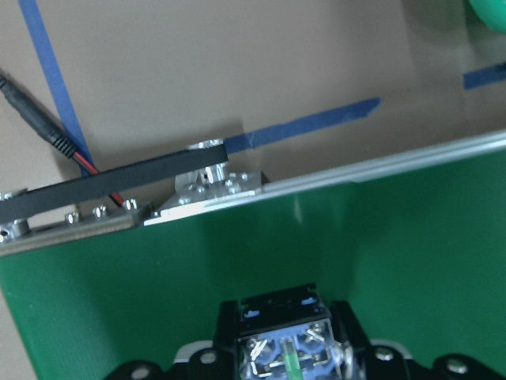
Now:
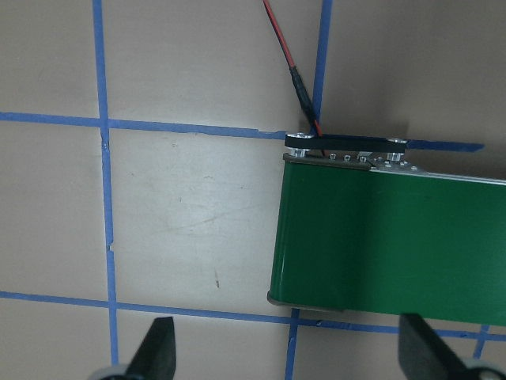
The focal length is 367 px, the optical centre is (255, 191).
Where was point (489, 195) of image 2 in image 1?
[396, 194]
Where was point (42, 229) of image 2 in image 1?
out of view
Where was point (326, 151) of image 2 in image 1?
[83, 205]
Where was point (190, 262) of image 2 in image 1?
out of view
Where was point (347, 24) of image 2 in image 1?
out of view
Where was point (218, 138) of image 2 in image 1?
out of view
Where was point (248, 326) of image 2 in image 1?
out of view
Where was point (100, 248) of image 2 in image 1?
out of view
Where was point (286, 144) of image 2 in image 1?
out of view
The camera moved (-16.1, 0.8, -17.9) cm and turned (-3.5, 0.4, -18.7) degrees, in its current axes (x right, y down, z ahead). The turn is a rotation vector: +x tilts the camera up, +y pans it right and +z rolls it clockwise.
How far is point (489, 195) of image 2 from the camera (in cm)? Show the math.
In image 1: (396, 194)
Lens distortion: small
With the camera's turn undone = (396, 194) rotated by (3.5, -0.4, 18.7) degrees = (388, 216)
Parallax in x = 388 − 489 = -101 px
Pixels from centre = 388 − 255 = 133 px
Depth = (focal length × move right − pixels from centre × move ahead) ÷ parallax = (367 × (-16.1) − 133 × (-17.9)) ÷ (-101) = (-5908.7 − (-2380.7)) ÷ (-101) = -3528 ÷ (-101) = 34.9 cm
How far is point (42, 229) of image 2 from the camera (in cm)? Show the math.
In image 1: out of view, so can't triangulate
Depth ≈ 46.2 cm
